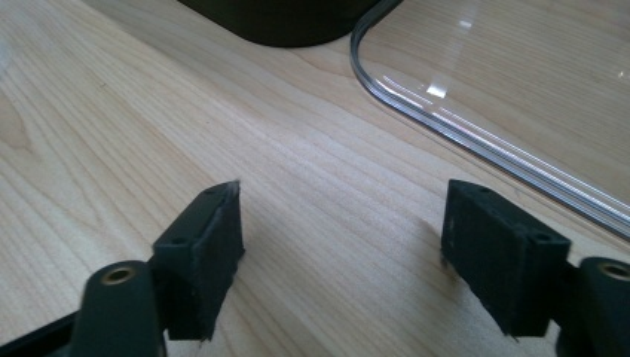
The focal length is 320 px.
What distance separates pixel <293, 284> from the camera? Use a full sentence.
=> As far as I can tell, pixel <293, 284> is 10 centimetres from the camera.
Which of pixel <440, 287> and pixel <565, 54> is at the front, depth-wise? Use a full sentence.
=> Between pixel <440, 287> and pixel <565, 54>, the one more in the foreground is pixel <440, 287>.
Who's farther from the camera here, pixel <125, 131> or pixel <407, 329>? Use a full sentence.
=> Given pixel <125, 131> and pixel <407, 329>, the farther one from the lens is pixel <125, 131>.
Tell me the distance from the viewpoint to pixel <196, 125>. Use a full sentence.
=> The picture puts pixel <196, 125> at a depth of 13 centimetres.
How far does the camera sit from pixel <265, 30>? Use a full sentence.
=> Seen from the camera, pixel <265, 30> lies at a depth of 15 centimetres.
